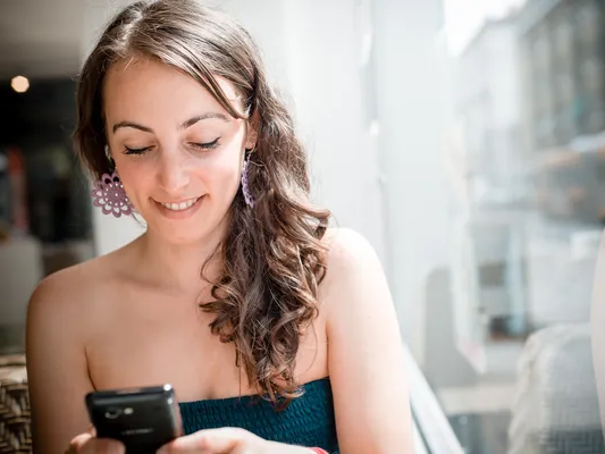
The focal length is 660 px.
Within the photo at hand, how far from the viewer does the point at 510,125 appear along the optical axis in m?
1.31

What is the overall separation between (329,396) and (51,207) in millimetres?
535

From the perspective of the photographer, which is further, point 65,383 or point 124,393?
point 65,383

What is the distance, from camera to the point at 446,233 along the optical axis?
4.00ft

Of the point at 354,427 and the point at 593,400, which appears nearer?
the point at 593,400

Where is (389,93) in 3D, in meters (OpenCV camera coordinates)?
(0.14, -0.21, 1.04)

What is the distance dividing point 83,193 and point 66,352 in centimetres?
24

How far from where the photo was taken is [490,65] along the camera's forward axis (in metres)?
1.33

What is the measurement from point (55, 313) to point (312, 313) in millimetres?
392

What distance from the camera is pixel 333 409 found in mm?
1097

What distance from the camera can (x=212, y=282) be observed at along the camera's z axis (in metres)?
1.00

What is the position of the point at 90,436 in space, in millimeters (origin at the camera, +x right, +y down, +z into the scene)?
(-251, 248, 779)

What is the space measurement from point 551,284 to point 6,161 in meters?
0.87

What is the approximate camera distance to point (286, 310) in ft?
3.32

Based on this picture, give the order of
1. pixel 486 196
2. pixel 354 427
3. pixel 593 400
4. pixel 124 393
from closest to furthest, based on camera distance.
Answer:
pixel 124 393 < pixel 593 400 < pixel 354 427 < pixel 486 196

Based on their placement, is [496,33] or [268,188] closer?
[268,188]

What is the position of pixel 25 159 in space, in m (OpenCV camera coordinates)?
(-0.40, -0.10, 0.95)

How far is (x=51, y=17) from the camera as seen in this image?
97cm

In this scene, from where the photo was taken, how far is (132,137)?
2.69 ft

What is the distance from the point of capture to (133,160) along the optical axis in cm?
84

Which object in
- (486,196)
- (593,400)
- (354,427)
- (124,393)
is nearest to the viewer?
(124,393)

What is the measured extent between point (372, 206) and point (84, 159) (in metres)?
0.44

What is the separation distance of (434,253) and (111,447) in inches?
26.5
